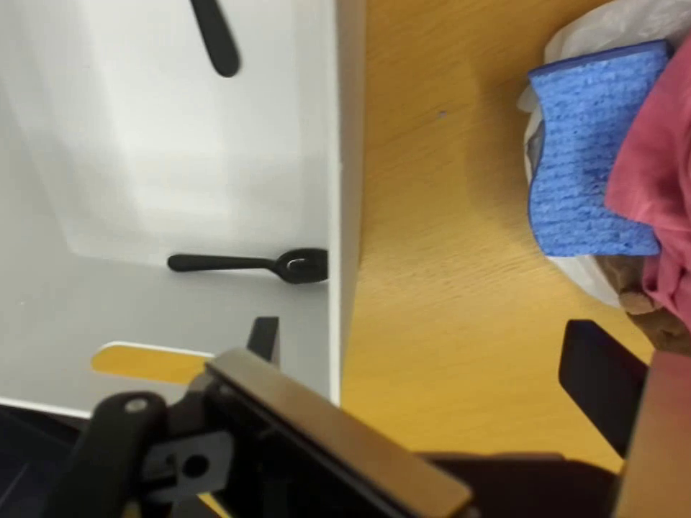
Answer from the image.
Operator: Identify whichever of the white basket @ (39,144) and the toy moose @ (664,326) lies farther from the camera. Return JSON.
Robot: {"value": "white basket"}
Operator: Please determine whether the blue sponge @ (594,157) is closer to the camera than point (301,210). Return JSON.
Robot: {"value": true}
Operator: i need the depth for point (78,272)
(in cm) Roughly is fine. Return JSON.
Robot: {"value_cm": 47}
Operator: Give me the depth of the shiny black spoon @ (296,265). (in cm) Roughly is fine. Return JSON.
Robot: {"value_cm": 44}
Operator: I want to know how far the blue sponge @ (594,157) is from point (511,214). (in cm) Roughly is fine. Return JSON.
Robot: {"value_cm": 9}
